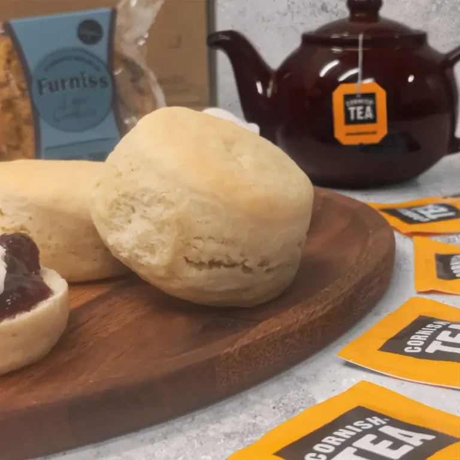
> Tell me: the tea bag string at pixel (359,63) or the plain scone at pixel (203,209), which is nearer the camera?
That's the plain scone.
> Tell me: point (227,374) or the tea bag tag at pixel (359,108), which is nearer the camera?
That's point (227,374).
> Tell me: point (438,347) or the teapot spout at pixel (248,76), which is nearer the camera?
That's point (438,347).
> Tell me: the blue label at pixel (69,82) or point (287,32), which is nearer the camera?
That's the blue label at pixel (69,82).
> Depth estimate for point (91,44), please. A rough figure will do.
46 cm, roughly.
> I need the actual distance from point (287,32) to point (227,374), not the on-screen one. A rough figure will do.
That's roughly 34 cm.
